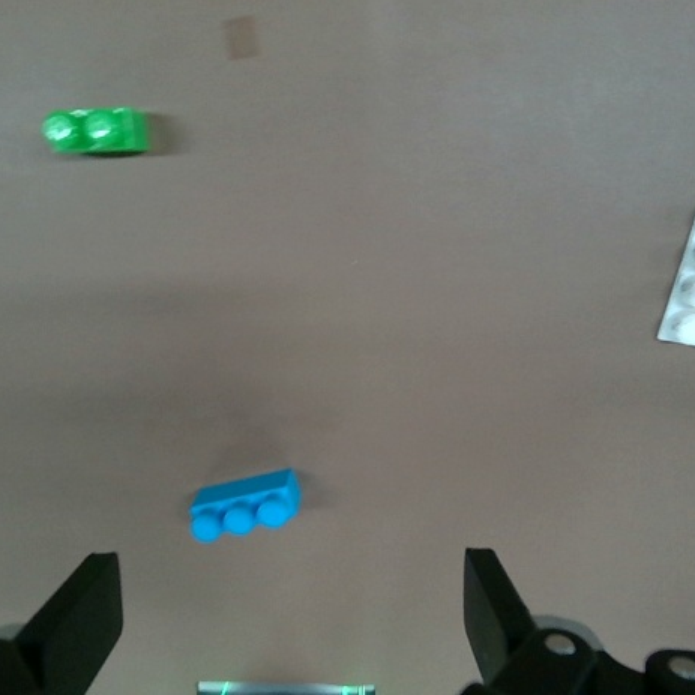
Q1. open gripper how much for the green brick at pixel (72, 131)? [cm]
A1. 3.2 cm

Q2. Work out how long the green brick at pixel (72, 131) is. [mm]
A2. 78 mm

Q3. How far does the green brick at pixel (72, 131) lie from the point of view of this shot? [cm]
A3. 44.9 cm

